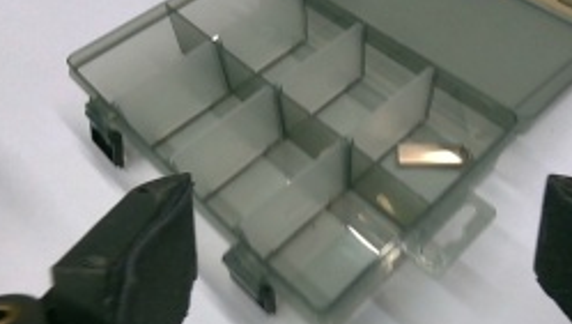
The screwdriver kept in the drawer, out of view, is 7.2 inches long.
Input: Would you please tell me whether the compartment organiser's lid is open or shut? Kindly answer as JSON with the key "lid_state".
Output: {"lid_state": "open"}
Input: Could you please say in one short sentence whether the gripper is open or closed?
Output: The gripper is open.
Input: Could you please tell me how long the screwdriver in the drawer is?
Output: 7.2 inches
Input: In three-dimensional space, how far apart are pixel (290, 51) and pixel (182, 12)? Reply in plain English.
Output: From pixel (290, 51) to pixel (182, 12) it is 68 millimetres.
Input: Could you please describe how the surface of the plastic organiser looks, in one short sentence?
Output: It is smooth, grey-tinted and see-through.
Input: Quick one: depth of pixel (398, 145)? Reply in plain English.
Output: Relative to the camera, pixel (398, 145) sits at a depth of 265 millimetres.
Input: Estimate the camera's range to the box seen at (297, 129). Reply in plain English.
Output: The depth of the box seen at (297, 129) is 257 millimetres.
